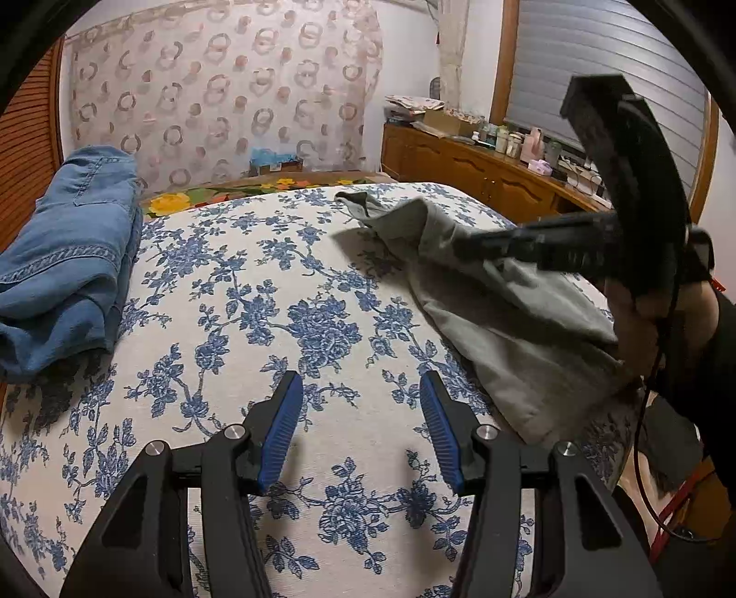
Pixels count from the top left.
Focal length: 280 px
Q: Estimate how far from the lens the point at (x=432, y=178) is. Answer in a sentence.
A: Relative to the camera, the point at (x=432, y=178) sits at a depth of 169.3 cm.
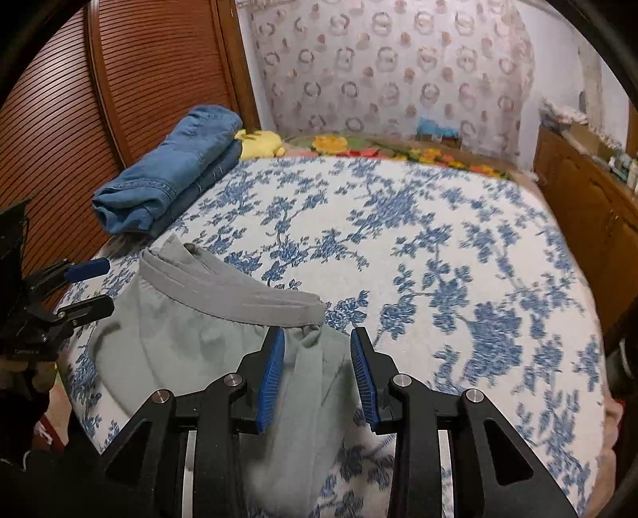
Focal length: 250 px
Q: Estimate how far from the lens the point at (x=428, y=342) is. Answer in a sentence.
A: Relative to the camera, the point at (x=428, y=342) sits at a depth of 14.9 cm.
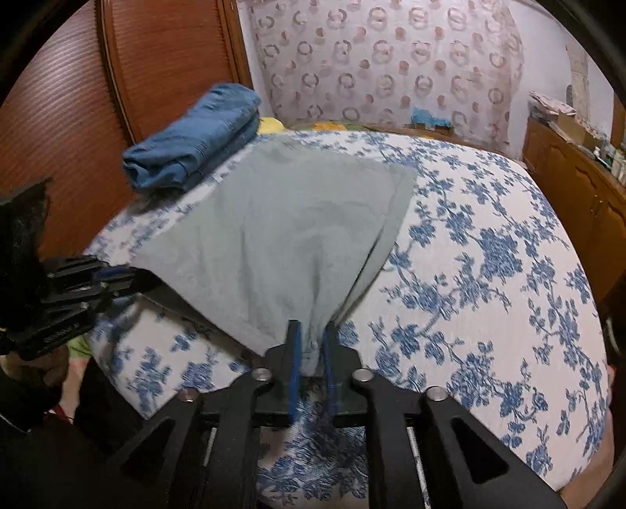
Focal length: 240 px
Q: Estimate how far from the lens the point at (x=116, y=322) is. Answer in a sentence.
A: Relative to the camera, the point at (x=116, y=322) sits at a depth of 16.8 cm.
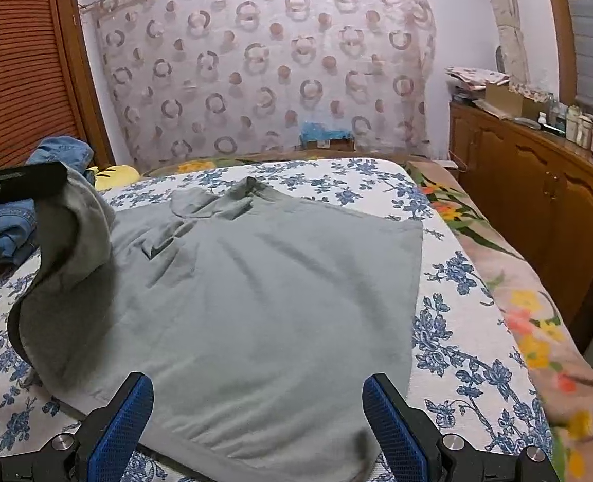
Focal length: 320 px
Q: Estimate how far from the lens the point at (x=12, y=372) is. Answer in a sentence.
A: Relative to the camera, the point at (x=12, y=372) sits at a depth of 16.3 cm.
